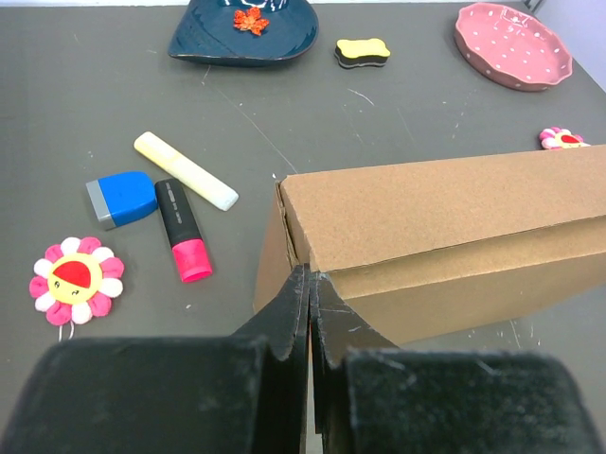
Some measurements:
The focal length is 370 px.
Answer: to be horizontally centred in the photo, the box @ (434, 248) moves left.
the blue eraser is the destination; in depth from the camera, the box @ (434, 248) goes farther
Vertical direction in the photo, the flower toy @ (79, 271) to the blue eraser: up.
